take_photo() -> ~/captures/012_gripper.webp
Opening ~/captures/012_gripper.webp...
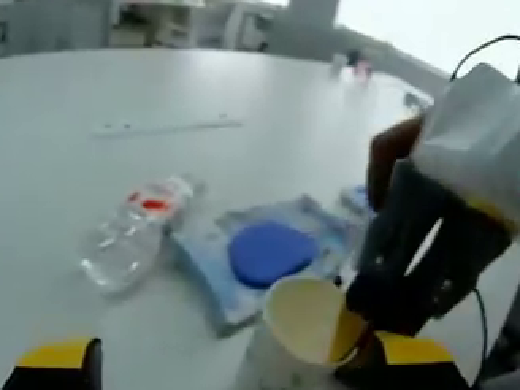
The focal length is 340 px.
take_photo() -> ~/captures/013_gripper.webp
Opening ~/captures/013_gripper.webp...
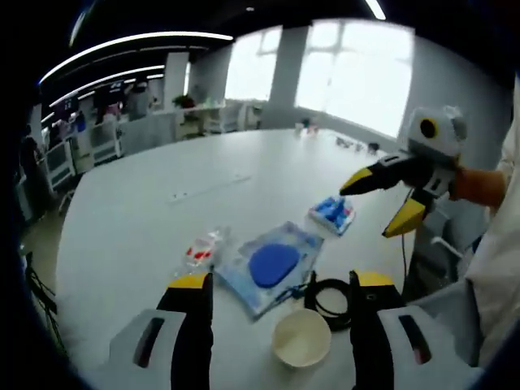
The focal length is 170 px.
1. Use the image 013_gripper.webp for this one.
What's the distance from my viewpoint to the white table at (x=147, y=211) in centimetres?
37.3 centimetres
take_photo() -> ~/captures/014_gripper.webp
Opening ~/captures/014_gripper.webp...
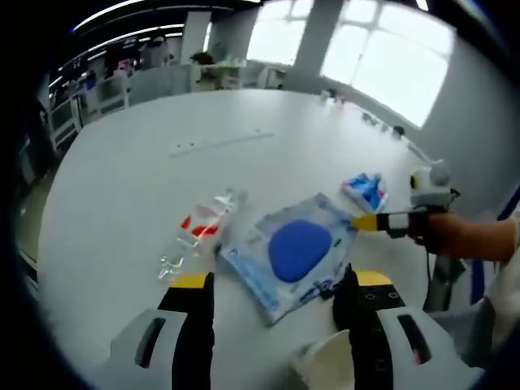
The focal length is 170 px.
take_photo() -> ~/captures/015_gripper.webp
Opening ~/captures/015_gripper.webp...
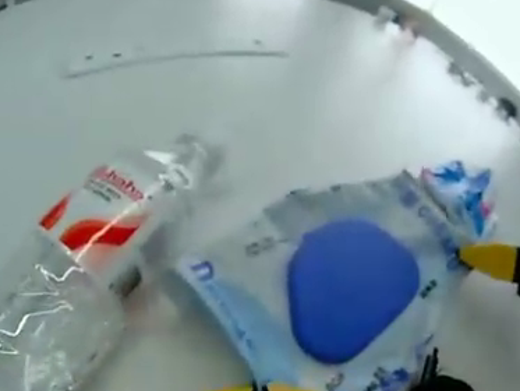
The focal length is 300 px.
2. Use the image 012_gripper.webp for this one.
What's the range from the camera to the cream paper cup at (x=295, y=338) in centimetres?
19.4 centimetres
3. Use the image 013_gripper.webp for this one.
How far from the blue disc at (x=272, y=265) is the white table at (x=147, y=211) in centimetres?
36.5 centimetres
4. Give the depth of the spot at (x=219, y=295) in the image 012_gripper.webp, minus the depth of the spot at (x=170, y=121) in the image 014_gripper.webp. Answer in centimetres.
-15.7 centimetres
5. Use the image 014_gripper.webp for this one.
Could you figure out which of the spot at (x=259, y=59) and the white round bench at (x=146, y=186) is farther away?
the spot at (x=259, y=59)
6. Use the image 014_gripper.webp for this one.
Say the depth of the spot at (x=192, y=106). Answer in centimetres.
54.4 centimetres
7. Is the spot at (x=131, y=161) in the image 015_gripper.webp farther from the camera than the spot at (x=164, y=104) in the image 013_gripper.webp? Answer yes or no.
no
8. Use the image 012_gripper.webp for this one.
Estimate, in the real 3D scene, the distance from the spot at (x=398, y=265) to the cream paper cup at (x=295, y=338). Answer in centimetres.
7.7 centimetres
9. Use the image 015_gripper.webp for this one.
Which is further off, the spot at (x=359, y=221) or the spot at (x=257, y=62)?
the spot at (x=257, y=62)
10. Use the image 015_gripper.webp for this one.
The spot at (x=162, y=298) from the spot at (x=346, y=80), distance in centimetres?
38.6 centimetres
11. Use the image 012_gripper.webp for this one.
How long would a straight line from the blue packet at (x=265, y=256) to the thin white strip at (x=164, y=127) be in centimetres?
32.3 centimetres
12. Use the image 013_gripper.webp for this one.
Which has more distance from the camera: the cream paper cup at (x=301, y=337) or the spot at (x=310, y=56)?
the spot at (x=310, y=56)
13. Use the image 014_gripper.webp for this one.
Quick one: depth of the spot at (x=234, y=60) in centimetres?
243.4 centimetres
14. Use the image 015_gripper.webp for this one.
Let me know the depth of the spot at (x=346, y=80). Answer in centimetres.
40.2 centimetres
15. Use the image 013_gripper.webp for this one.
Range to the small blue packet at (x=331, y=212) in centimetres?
45.5 centimetres
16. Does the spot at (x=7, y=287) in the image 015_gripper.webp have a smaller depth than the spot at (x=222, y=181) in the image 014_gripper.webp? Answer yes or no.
yes
